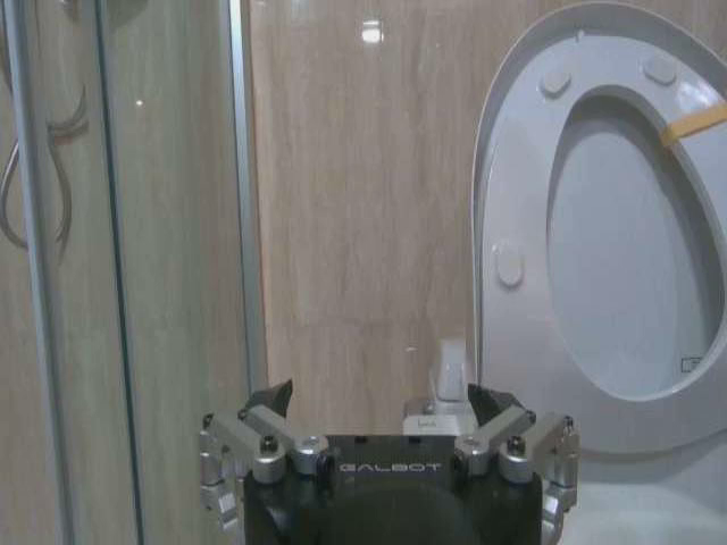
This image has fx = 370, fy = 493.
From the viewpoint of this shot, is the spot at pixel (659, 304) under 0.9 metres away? yes
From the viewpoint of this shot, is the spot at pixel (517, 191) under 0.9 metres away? yes
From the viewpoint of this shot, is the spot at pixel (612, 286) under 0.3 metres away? no
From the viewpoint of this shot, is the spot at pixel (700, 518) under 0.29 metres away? no
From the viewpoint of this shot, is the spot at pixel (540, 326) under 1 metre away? yes
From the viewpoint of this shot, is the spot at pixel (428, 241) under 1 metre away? yes
